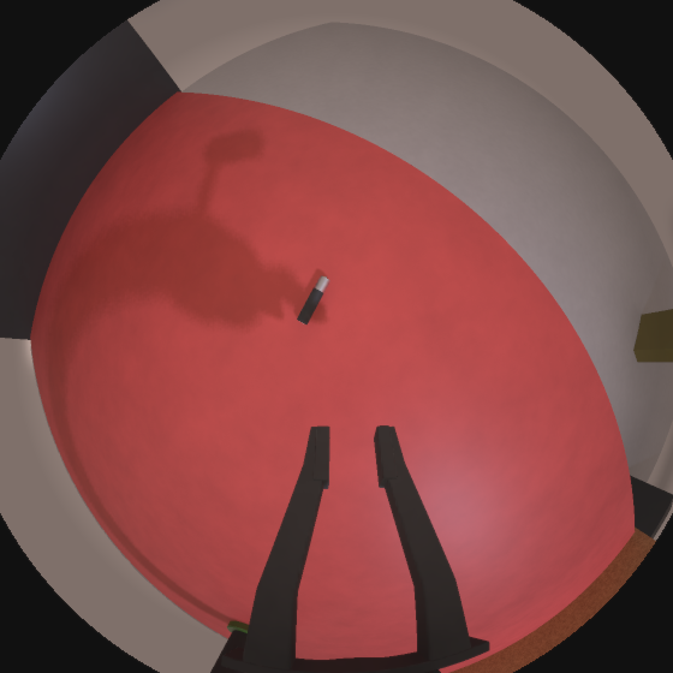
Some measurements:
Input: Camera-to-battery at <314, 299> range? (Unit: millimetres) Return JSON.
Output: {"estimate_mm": 198}
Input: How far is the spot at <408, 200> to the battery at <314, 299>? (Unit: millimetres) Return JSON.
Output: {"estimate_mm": 142}
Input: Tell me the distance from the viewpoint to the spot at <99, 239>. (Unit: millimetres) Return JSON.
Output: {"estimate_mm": 264}
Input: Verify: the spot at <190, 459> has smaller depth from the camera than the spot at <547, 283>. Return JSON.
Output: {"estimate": true}
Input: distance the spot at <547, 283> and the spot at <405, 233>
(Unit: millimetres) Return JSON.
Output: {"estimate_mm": 1518}
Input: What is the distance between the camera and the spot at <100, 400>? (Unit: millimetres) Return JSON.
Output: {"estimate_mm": 238}
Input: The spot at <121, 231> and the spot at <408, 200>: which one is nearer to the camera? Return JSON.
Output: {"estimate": "spot at <408, 200>"}
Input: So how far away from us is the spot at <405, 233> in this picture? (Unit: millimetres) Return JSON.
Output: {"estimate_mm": 204}
